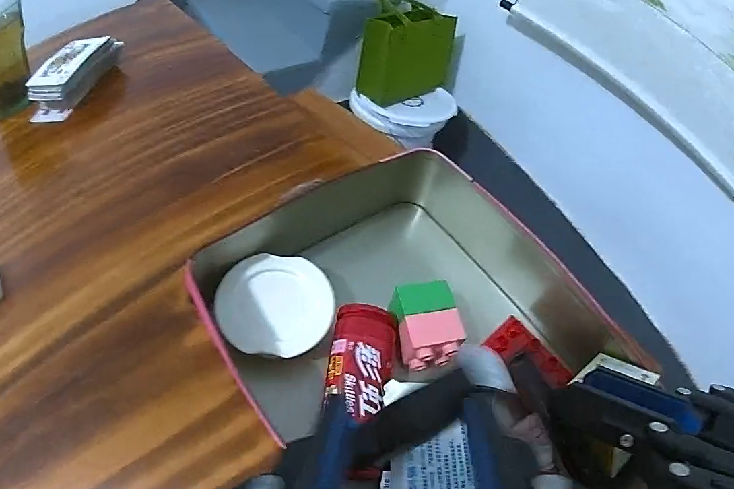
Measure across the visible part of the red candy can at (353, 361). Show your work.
Real size ~ 3.6 cm
Endpoints: (328, 356), (394, 369)
Size in pixels = sqrt((394 - 328)**2 + (369 - 356)**2) = 67 px
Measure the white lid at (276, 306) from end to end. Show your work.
Real size ~ 6.8 cm
Endpoints: (213, 300), (336, 312)
Size in pixels = sqrt((336 - 213)**2 + (312 - 300)**2) = 124 px
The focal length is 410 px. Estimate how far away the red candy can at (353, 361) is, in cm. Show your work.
Distance from the camera = focal length * real size / size in pixels = 410 * 3.6 / 67 = 22.0 cm
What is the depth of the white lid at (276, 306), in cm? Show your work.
Distance from the camera = focal length * real size / size in pixels = 410 * 6.8 / 124 = 22.5 cm
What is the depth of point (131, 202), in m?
0.26
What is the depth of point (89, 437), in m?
0.18
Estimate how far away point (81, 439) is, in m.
0.17
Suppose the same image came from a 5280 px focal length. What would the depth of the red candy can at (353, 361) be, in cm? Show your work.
Distance from the camera = focal length * real size / size in pixels = 5280 * 3.6 / 67 = 283.7 cm
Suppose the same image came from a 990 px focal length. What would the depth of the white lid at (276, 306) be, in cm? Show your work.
Distance from the camera = focal length * real size / size in pixels = 990 * 6.8 / 124 = 54.3 cm
